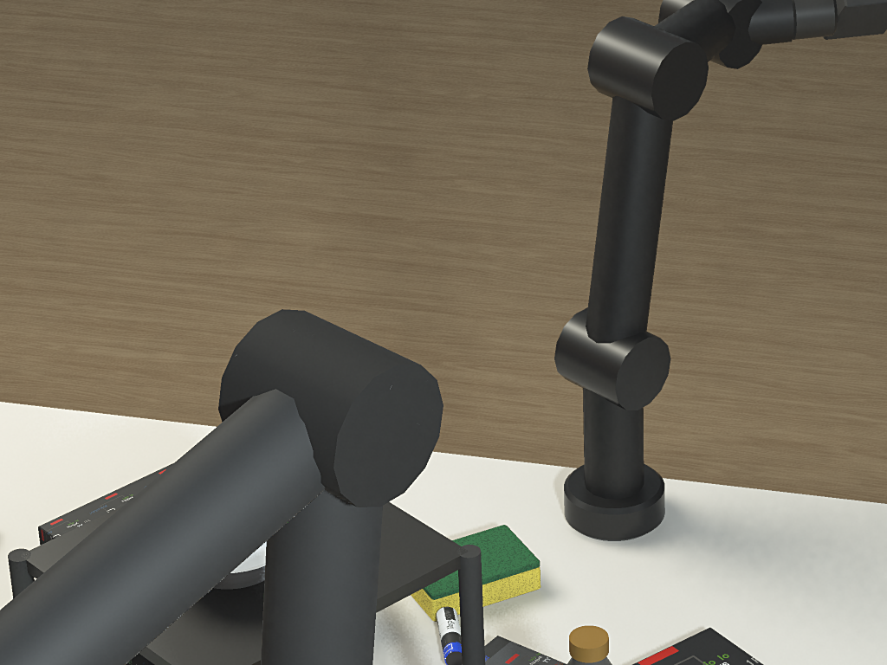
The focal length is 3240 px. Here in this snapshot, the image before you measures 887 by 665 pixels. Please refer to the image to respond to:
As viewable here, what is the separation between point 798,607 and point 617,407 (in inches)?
9.21

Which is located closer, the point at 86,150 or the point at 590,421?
the point at 590,421

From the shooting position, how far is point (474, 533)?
284.8 cm

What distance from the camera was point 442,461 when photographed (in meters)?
3.006

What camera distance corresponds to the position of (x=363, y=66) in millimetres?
5660

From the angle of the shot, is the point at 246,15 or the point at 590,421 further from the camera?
the point at 246,15

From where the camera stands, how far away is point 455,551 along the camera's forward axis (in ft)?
8.008

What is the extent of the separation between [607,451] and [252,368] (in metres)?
0.853

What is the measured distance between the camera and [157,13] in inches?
231.66

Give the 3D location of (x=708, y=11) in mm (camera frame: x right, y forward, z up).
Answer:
(237, 2896, 287)

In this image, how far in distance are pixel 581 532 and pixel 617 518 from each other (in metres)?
0.040

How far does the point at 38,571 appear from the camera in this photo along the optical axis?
2443 millimetres

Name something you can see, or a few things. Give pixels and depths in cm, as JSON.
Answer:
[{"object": "battery", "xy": [449, 635], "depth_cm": 273.7}]

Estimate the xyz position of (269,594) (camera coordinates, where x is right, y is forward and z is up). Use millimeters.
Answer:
(-113, 2101, -170)

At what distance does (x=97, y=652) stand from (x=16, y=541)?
39.67 inches

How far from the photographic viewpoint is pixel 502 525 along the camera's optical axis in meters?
2.858

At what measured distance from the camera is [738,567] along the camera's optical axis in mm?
2840

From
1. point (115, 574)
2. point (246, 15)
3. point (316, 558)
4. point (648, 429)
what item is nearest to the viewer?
point (115, 574)
